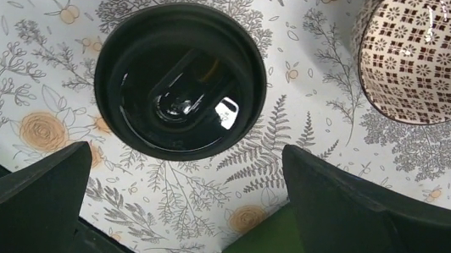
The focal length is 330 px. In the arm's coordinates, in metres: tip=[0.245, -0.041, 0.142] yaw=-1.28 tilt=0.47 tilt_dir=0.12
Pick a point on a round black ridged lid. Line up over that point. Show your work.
Round black ridged lid: at (180, 79)
Where the gripper would land: (182, 129)
Error right in the picture ≈ 0.000 m
Error up in the picture ≈ 0.027 m
Picture right, in the arm's axes = (cos(yaw), sin(yaw)) = (cos(-1.28), sin(-1.28)) = (0.287, -0.958)
Picture up, in the arm's axes = (-sin(yaw), cos(yaw)) = (0.958, 0.287)
Move = error right × picture right + error up × picture up = 0.000 × (0.287, -0.958) + 0.027 × (0.958, 0.287) = (0.026, 0.008) m
New position = tip + move = (0.245, -0.041) + (0.026, 0.008) = (0.271, -0.033) m
Distance to move = √(0.026² + 0.008²) = 0.027 m
Lined up before moving (within 0.02 m)? 0.027 ≥ 0.02, so no
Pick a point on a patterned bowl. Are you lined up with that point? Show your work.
Patterned bowl: at (409, 36)
Where the gripper would land: (182, 129)
Error right in the picture ≈ 0.179 m
Error up in the picture ≈ 0.029 m
Picture right, in the arm's axes = (cos(yaw), sin(yaw)) = (cos(-1.28), sin(-1.28)) = (0.287, -0.958)
Picture up, in the arm's axes = (-sin(yaw), cos(yaw)) = (0.958, 0.287)
Move = error right × picture right + error up × picture up = 0.179 × (0.287, -0.958) + 0.029 × (0.958, 0.287) = (0.079, -0.163) m
New position = tip + move = (0.245, -0.041) + (0.079, -0.163) = (0.324, -0.204) m
Distance to move = √(0.079² + (-0.163)²) = 0.181 m
Lined up (within 0.02 m)? 0.181 ≥ 0.02, so no
